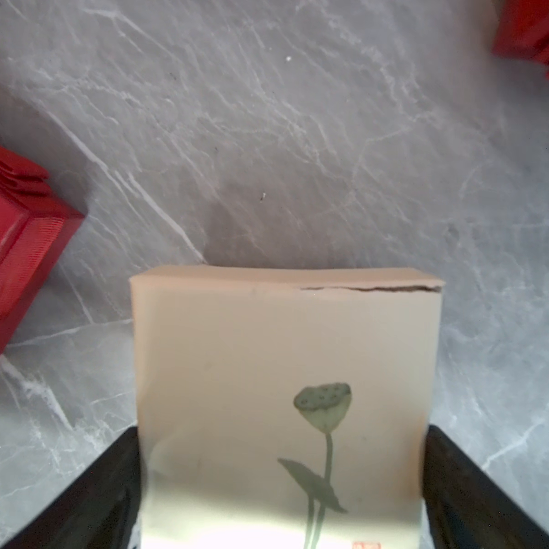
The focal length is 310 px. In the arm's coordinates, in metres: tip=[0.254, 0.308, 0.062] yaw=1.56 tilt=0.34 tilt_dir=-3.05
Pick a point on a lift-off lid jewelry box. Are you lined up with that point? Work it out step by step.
Lift-off lid jewelry box: at (281, 362)
Going straight down, the gripper lands at: (284, 443)
Offset right in the picture ~ 0.000 m
Offset up in the picture ~ 0.027 m
Picture right, in the arm's axes = (cos(yaw), sin(yaw)) = (cos(1.56), sin(1.56)) = (0.011, 1.000)
Picture up, in the arm's axes = (-sin(yaw), cos(yaw)) = (-1.000, 0.011)
Move = offset right * picture right + offset up * picture up = 0.000 * (0.011, 1.000) + 0.027 * (-1.000, 0.011) = (-0.027, 0.000) m
New position = tip + move = (0.254, 0.308) + (-0.027, 0.000) = (0.227, 0.308) m
Length of the move = sqrt((-0.027)**2 + 0.000**2) = 0.027 m
Lined up (within 0.02 m)? 0.027 >= 0.02, so no
